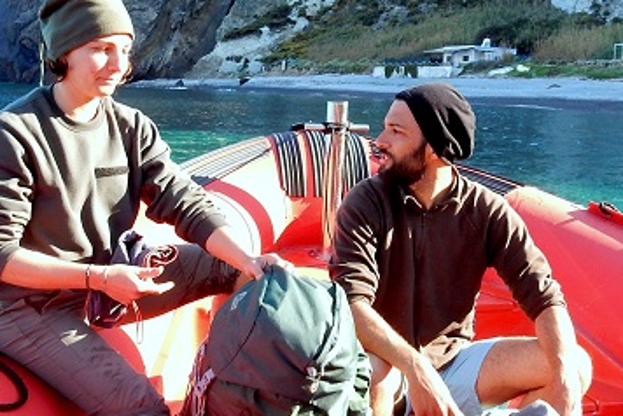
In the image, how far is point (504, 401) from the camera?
94.1 inches

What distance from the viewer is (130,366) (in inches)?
79.9

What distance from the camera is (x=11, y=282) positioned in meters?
1.92

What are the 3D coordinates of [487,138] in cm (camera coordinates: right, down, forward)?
(389, -153, 1762)

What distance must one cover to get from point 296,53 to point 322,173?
45921 mm

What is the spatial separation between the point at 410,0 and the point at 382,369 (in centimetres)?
5278

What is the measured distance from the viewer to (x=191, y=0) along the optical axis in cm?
5468

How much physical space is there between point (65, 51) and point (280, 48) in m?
51.1

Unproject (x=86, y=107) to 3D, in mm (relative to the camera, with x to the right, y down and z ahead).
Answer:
(-600, -269, 2139)

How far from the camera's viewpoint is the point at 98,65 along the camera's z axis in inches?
80.1

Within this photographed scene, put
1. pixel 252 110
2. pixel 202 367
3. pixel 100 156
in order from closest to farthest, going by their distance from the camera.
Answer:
pixel 202 367, pixel 100 156, pixel 252 110

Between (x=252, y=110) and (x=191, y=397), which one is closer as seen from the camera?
(x=191, y=397)

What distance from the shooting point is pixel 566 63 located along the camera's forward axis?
34.5 m

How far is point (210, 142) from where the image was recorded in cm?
1737

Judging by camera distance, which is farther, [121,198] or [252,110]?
[252,110]

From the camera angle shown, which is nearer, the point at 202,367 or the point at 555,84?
the point at 202,367

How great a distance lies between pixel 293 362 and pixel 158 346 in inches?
46.2

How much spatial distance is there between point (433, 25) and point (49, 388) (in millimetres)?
47375

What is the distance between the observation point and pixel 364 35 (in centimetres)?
4980

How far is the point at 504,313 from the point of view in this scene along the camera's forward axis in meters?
3.70

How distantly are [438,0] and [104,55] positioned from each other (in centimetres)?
5198

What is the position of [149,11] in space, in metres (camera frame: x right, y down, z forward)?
(-10.81, -13.16, 53.27)

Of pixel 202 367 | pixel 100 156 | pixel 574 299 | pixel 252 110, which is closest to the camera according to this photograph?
pixel 202 367
